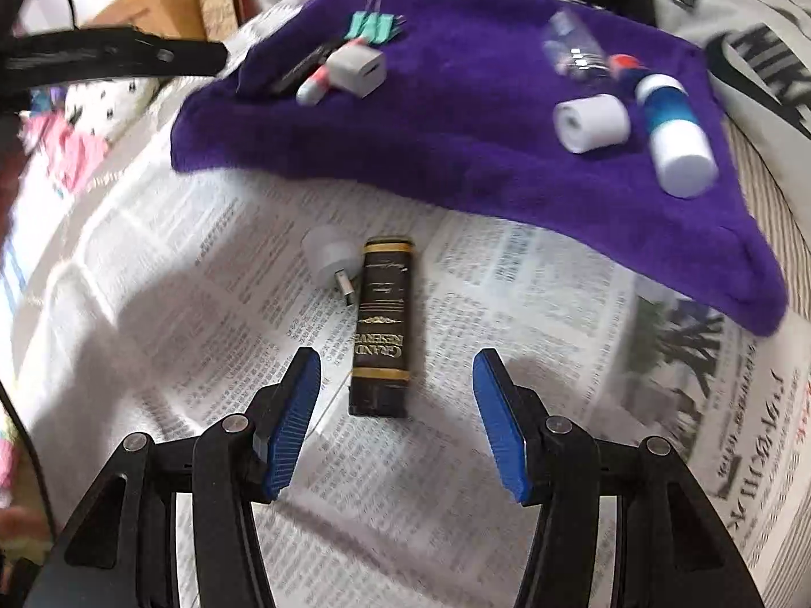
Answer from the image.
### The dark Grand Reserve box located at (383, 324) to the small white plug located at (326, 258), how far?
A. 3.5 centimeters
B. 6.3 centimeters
A

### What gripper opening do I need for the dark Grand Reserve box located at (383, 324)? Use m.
0.022 meters

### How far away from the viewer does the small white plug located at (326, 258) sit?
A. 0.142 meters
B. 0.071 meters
A

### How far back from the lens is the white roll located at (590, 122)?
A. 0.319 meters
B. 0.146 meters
B

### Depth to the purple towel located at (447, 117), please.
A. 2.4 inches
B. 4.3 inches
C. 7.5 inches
C

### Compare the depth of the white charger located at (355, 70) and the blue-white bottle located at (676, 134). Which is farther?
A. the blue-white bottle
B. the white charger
B

